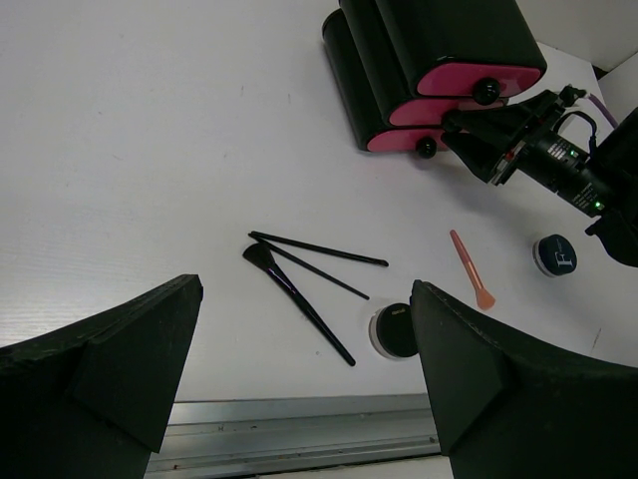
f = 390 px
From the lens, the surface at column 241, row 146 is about 47.5 centimeters away.
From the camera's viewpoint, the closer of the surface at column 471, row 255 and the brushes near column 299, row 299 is the brushes near column 299, row 299.
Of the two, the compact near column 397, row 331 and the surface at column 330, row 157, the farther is the surface at column 330, row 157.
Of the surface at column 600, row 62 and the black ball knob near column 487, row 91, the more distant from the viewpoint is the surface at column 600, row 62.
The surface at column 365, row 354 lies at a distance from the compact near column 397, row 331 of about 4.5 centimeters.
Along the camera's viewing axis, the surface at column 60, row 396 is 6.9 centimeters out.
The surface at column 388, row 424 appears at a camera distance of 43.4 centimeters.
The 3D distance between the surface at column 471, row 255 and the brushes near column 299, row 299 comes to 27.1 centimeters.
